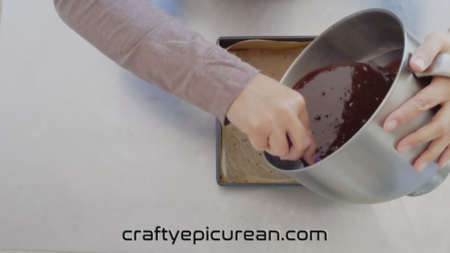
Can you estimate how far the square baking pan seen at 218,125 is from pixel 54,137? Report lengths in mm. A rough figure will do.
283 mm

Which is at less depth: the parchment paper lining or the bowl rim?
The bowl rim

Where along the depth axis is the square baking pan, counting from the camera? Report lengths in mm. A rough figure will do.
803 mm

